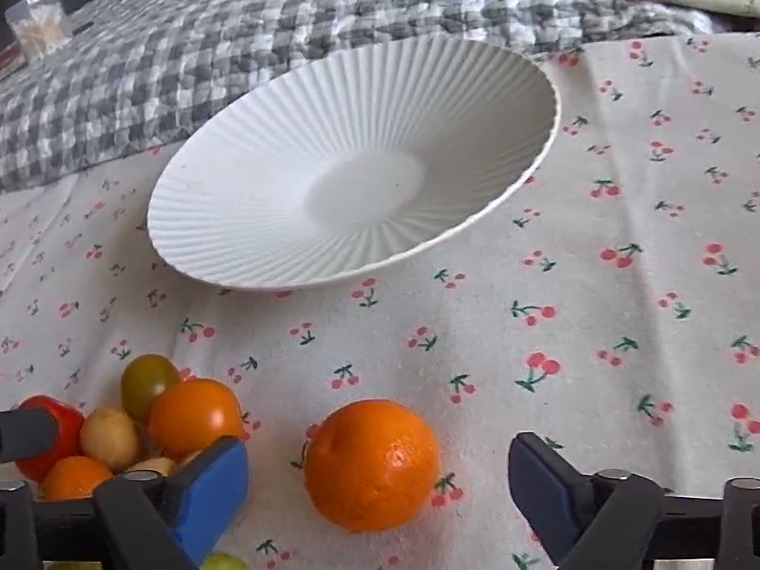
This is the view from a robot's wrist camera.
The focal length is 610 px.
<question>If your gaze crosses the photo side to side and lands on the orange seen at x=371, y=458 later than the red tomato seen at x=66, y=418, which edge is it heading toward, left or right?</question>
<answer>right</answer>
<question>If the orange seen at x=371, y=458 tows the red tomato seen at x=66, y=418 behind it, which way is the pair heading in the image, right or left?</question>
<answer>right</answer>
